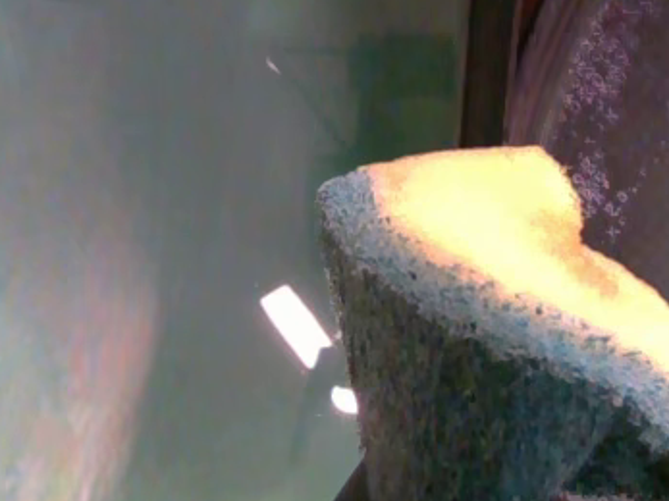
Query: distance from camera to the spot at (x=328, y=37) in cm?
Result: 17.0
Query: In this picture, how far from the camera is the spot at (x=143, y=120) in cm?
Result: 18.2
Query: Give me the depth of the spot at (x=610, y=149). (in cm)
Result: 16.4
